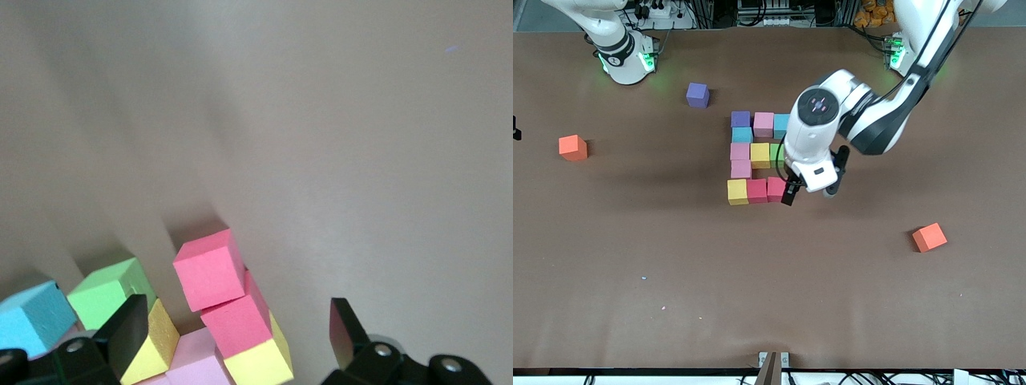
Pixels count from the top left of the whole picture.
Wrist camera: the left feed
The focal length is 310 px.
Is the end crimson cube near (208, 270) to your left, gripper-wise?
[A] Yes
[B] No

A

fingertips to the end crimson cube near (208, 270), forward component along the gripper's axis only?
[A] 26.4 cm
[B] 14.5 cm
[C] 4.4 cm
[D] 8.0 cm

B

